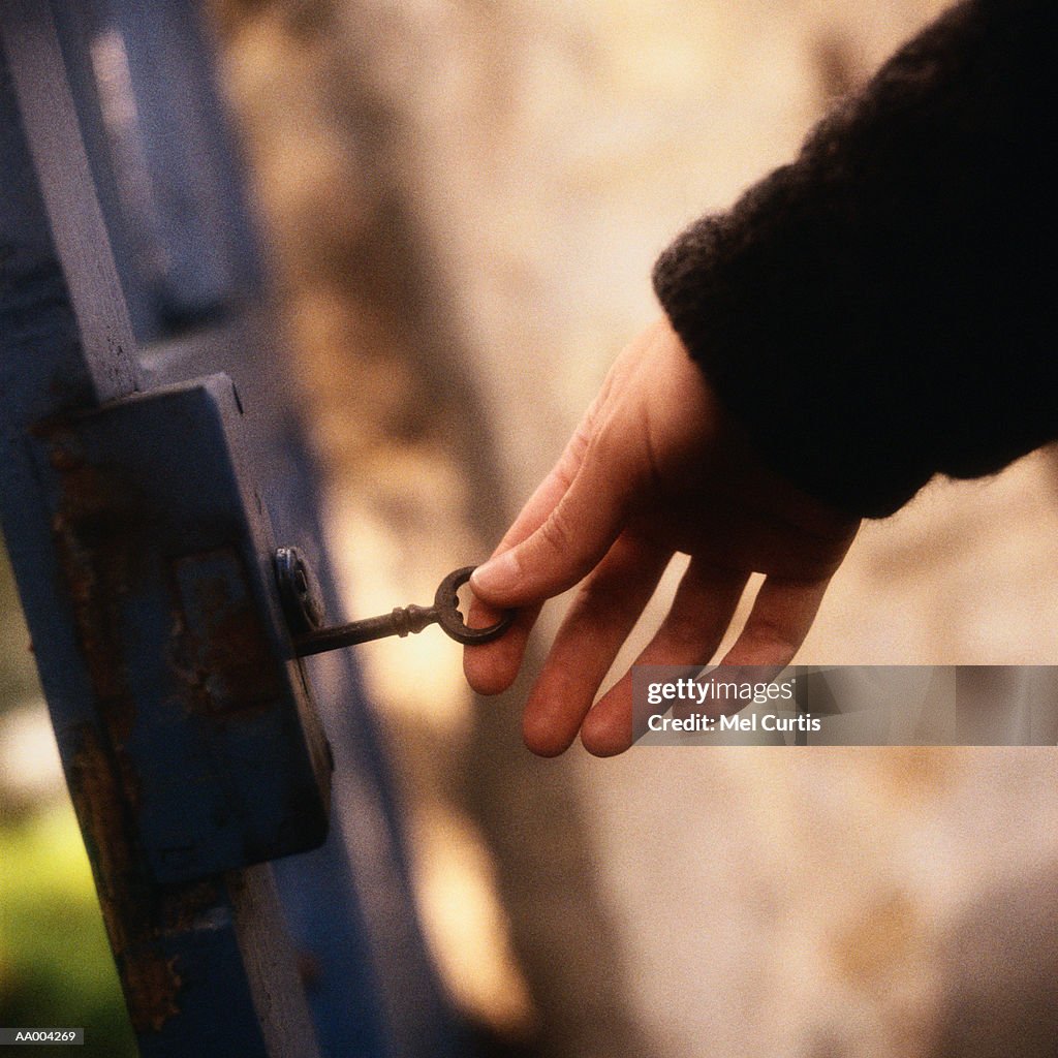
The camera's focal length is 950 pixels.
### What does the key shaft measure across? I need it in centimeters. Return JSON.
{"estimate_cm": 0.9}

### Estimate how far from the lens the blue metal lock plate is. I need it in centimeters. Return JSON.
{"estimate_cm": 29.6}

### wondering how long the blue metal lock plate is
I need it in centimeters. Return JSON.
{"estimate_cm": 15.0}

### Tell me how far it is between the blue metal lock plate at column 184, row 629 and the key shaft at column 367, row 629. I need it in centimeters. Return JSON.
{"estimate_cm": 7.5}

